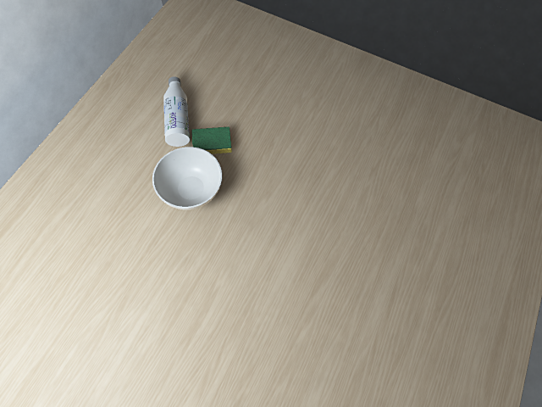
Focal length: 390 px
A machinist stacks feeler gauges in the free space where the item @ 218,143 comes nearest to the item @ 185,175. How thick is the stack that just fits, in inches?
0.9

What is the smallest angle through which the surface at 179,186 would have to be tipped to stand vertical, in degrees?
85

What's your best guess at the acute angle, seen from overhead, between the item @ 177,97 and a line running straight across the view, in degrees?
82

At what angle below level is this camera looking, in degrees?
66

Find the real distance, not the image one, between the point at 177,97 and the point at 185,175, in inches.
7.7

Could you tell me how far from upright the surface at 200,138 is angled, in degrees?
90

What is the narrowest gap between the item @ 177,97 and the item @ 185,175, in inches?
1.7

